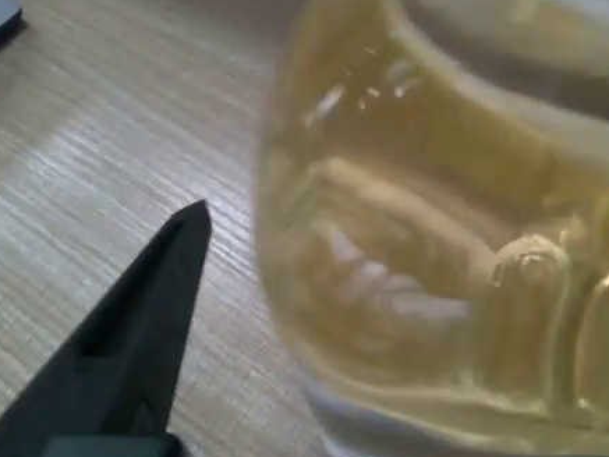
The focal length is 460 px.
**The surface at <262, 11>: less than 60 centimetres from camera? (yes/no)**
yes

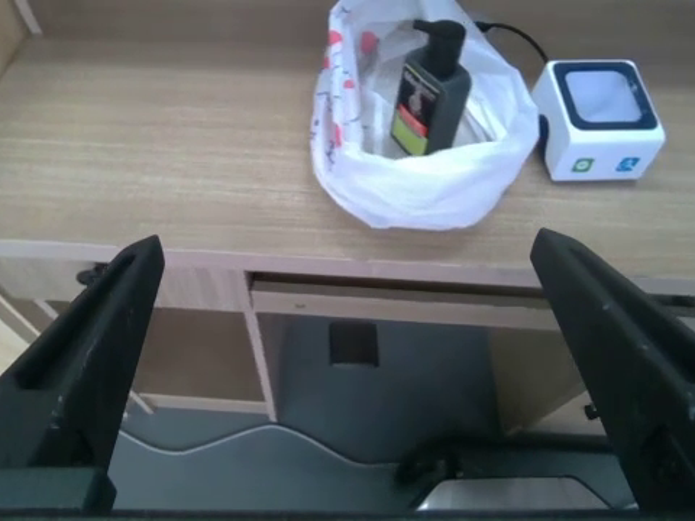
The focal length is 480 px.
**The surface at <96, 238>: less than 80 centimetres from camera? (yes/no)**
yes

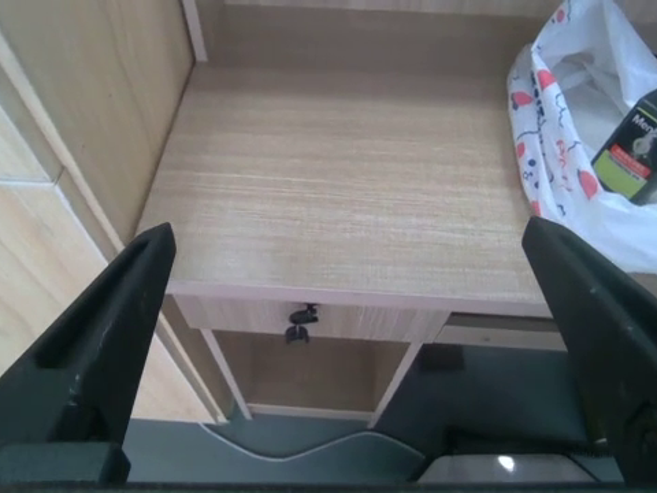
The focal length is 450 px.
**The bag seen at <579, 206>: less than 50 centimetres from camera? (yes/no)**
yes

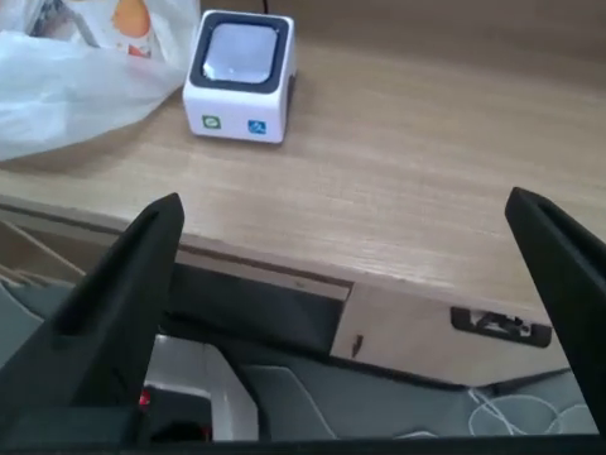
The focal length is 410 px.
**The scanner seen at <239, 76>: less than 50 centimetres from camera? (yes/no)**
yes

